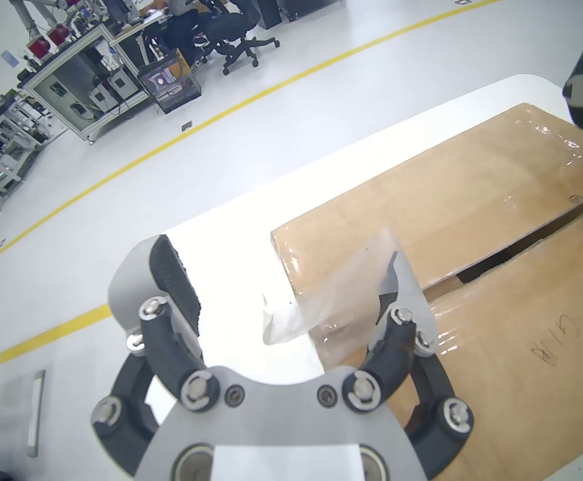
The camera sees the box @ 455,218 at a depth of 17.6 centimetres.
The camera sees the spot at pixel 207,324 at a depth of 38.2 centimetres.
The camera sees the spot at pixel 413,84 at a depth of 140.0 centimetres.
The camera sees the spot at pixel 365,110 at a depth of 141.5 centimetres.
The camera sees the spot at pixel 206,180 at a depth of 156.4 centimetres.
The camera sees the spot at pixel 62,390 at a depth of 110.7 centimetres.
